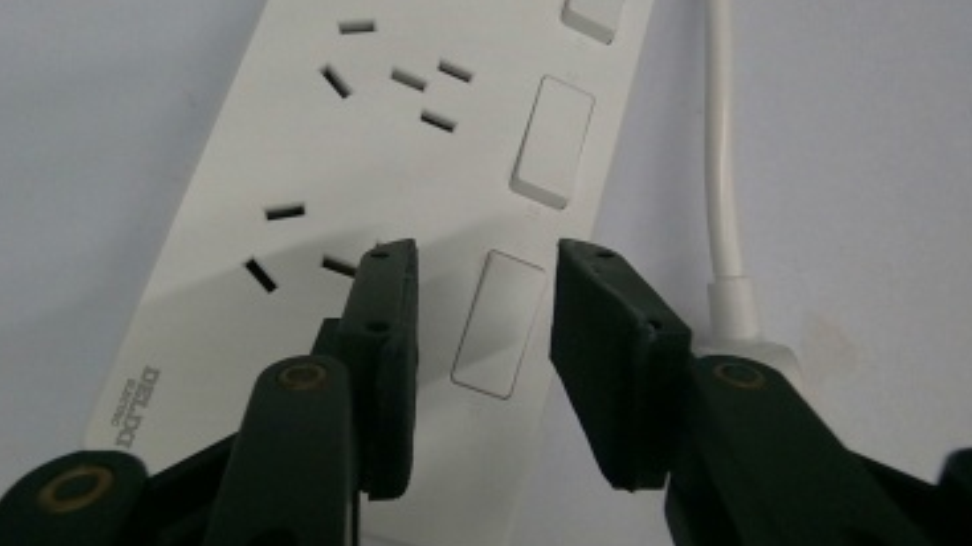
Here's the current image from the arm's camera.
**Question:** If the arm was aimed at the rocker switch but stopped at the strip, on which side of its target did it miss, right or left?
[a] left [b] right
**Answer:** [a] left

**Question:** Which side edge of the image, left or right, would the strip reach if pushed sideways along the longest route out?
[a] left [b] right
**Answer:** [b] right

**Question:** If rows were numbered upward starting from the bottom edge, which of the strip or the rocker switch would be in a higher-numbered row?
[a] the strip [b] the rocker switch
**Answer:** [a] the strip

